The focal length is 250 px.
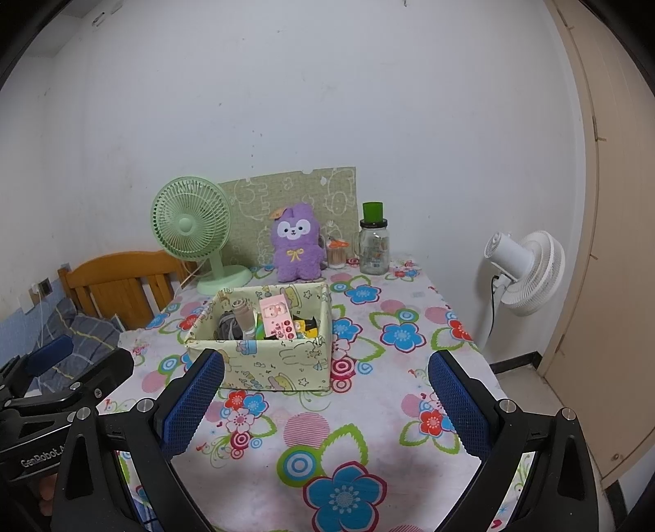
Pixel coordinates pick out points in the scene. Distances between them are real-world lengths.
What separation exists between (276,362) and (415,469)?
216 mm

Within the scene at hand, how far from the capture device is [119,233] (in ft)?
2.440

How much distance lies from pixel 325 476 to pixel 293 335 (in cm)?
18.6

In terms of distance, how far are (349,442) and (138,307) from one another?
102.1 centimetres

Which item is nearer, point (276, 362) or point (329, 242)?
point (276, 362)

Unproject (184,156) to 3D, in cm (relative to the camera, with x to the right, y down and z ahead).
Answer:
(-45.6, -39.9, 65.2)

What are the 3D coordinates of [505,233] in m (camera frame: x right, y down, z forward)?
(0.667, -0.172, 0.749)

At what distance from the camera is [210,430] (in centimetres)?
27.3

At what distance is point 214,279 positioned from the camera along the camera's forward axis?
689mm

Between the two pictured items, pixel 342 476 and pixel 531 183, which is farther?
pixel 531 183

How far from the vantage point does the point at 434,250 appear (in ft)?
2.580

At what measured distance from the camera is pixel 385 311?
50.5cm

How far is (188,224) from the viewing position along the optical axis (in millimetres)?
515

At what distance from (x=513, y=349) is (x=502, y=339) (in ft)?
0.507

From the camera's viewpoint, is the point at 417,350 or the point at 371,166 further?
the point at 371,166

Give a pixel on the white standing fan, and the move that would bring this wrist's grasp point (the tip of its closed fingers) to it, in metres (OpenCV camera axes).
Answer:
[525,272], offset (0.613, -0.061, 0.464)

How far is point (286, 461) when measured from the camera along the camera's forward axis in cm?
23.5

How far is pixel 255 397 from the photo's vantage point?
330 mm
